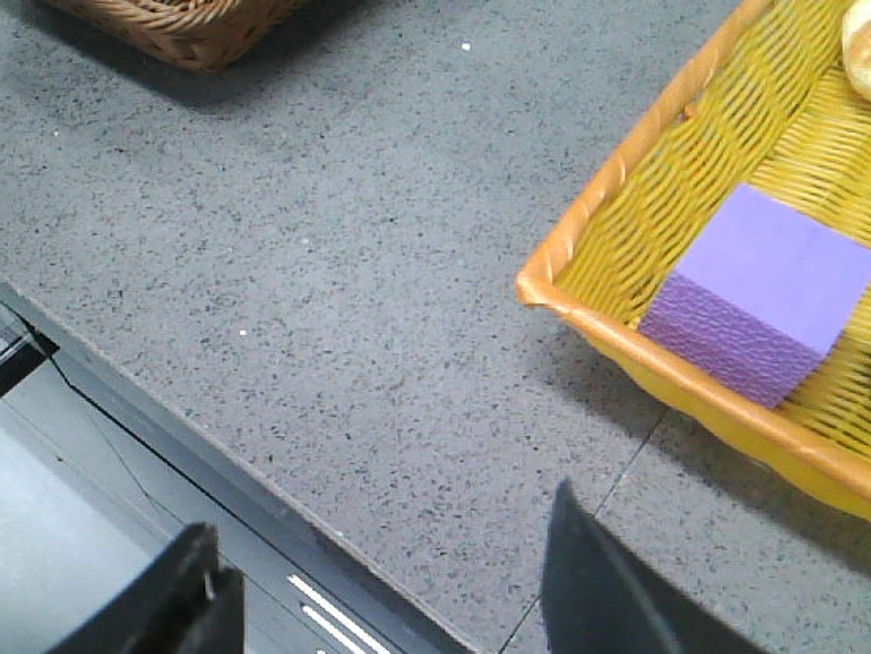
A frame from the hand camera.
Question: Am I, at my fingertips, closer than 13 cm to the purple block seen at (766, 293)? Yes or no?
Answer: No.

